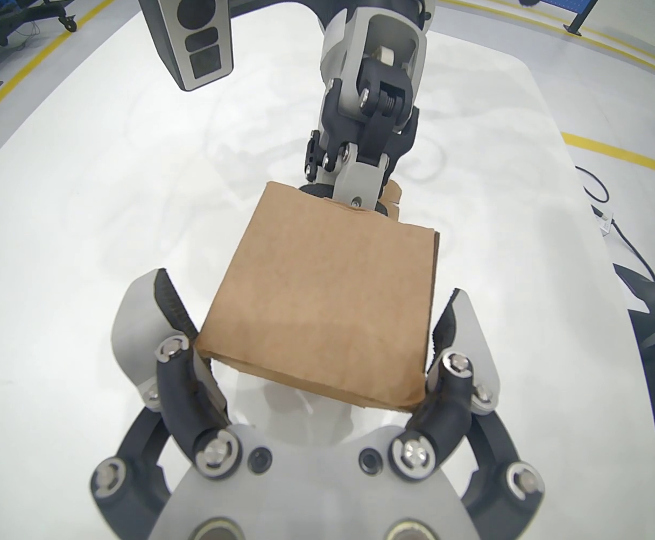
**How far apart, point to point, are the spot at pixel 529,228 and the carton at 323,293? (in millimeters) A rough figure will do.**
243

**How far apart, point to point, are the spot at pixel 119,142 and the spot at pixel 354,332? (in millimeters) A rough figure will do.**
275

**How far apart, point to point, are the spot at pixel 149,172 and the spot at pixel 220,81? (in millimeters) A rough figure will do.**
144

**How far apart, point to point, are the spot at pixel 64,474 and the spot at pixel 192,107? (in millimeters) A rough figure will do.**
305

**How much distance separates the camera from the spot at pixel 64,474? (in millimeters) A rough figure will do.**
114

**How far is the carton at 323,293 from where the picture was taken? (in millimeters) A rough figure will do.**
96

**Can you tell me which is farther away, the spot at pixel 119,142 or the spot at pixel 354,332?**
spot at pixel 119,142

